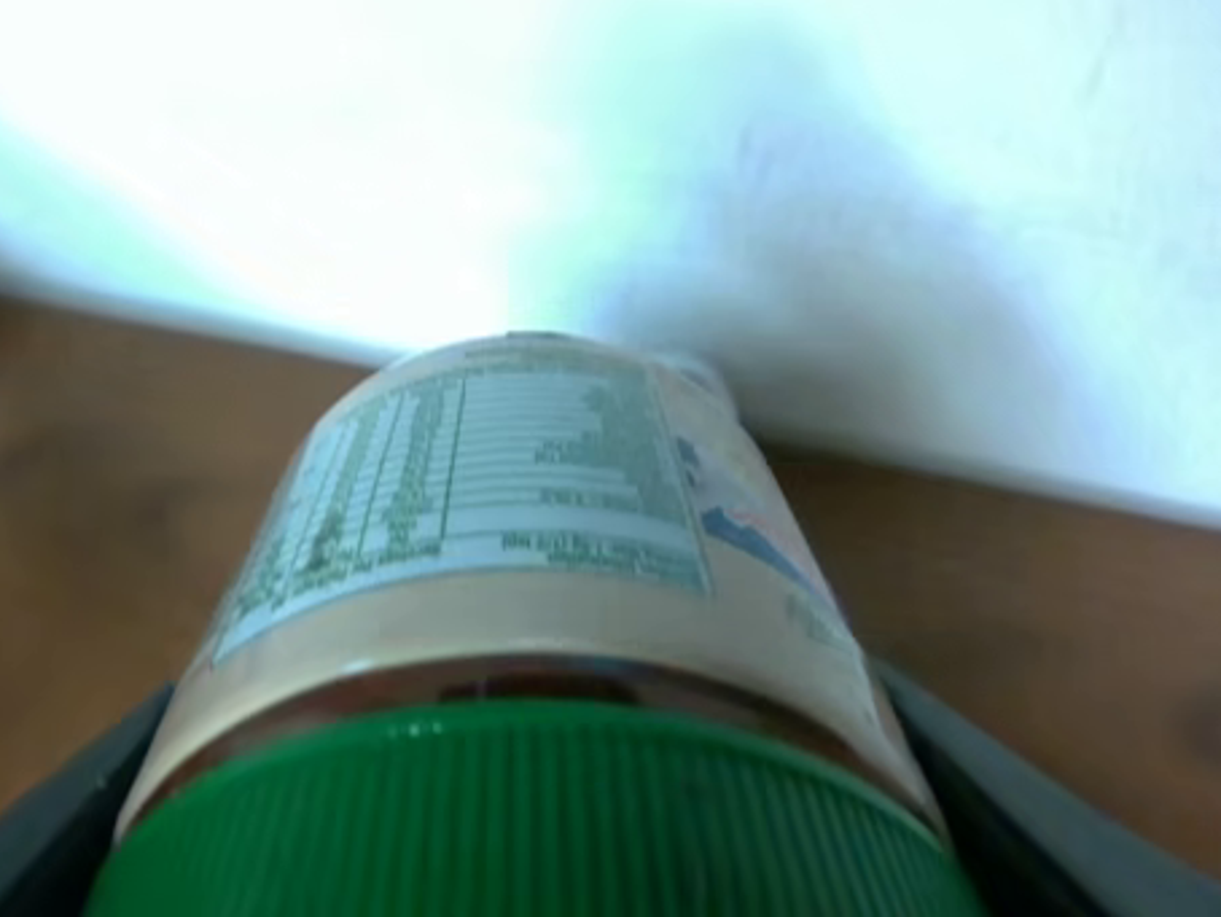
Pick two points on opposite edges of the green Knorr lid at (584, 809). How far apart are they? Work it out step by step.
Real size ≈ 5.4 cm
Endpoints: (154, 809), (904, 809)
Size in pixels = 904 - 154 = 750 px
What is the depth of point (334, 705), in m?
0.060
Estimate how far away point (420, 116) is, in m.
0.305
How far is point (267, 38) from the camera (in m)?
0.293
